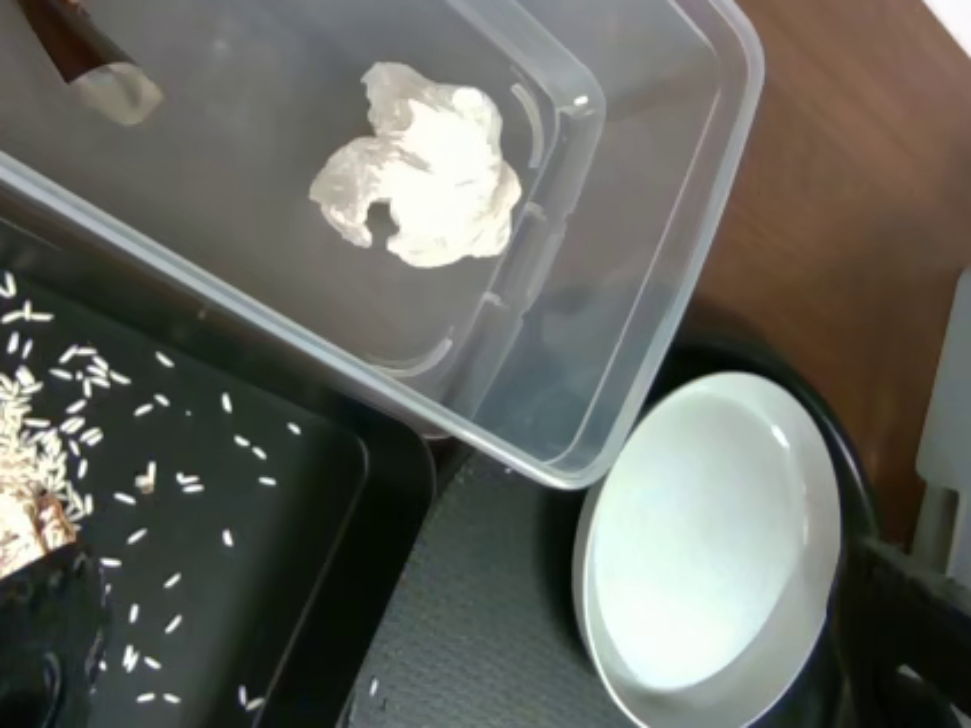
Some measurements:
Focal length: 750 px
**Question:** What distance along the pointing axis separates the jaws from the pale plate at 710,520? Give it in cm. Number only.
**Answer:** 24

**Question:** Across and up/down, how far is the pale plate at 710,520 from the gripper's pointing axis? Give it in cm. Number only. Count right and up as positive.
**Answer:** 13, -20

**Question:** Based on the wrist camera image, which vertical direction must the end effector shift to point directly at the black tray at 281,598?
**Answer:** down

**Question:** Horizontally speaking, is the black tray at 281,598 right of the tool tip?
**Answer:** No.

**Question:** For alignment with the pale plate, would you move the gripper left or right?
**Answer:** right

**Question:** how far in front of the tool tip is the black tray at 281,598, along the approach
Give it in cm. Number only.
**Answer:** 14

